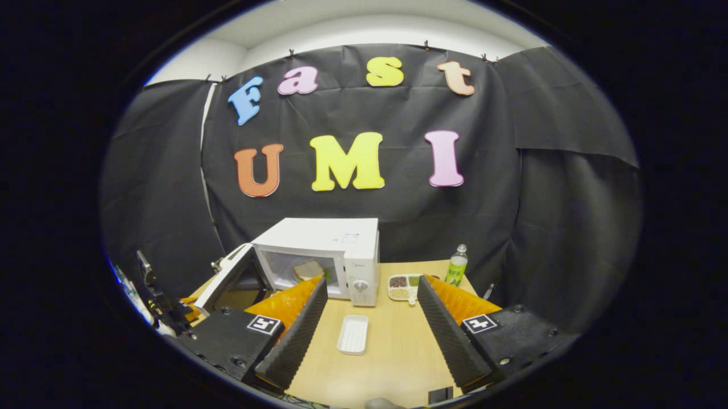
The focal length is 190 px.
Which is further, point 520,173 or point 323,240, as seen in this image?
point 520,173

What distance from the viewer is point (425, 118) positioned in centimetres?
75.8

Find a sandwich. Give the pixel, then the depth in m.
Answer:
[310,270], 0.643 m

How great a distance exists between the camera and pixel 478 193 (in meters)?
0.80

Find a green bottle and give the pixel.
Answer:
(456,265)

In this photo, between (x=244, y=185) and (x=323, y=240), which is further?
(x=244, y=185)

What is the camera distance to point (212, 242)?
0.74 meters

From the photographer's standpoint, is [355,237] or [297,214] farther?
[297,214]

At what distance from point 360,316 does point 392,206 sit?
58.0cm

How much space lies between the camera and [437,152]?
0.79 metres

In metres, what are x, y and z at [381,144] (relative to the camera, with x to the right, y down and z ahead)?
(0.071, -0.355, 0.824)

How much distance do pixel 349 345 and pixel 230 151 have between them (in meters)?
1.19

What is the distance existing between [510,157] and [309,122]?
1076mm

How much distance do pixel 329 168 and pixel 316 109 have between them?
367 mm

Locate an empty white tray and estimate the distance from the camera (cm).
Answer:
(352, 335), 39.7 cm

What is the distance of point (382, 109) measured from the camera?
778 mm

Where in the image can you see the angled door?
(230, 278)

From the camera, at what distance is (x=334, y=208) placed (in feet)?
2.97

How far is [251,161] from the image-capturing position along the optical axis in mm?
832

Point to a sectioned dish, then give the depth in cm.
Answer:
(401,286), 62.8 cm

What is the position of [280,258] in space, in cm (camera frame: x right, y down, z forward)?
(-33.7, 21.8, 63.2)

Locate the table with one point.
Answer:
(392, 352)

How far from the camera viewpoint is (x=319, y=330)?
420mm
